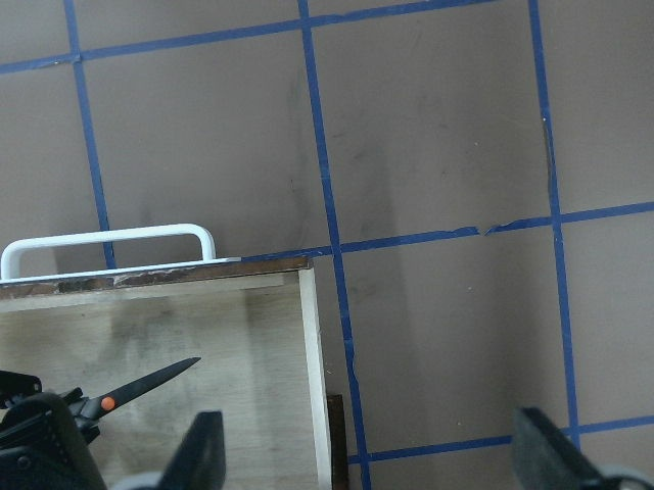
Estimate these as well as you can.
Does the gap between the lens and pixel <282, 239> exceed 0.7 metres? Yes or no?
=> no
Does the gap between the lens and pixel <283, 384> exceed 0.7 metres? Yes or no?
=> no
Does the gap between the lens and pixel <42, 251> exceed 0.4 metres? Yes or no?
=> yes
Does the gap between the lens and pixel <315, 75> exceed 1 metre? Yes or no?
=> no
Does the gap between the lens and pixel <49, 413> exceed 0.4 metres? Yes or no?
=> no
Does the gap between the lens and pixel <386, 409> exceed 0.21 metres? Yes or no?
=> yes
